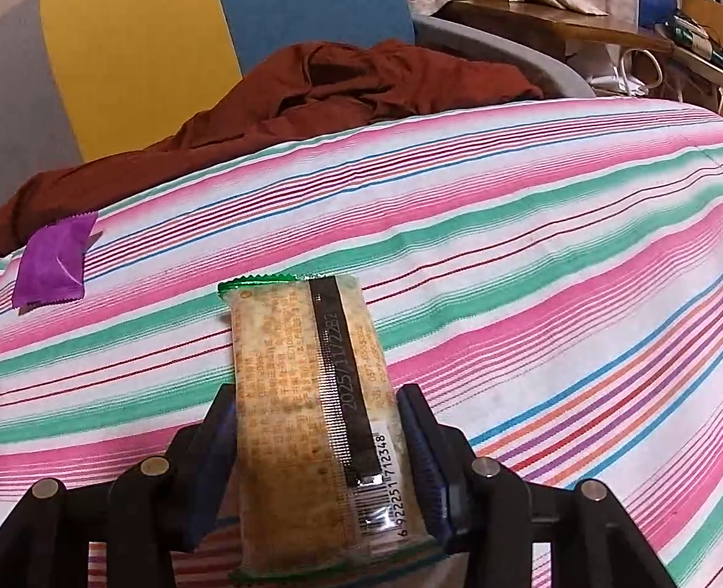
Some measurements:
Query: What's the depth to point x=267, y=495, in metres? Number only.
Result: 0.087
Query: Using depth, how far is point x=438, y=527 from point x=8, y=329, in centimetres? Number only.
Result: 25.7
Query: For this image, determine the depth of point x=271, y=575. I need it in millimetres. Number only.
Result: 73
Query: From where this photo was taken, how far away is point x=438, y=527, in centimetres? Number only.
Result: 6.9
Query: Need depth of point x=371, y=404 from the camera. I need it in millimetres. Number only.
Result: 108
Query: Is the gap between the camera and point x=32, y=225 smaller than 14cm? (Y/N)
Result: N
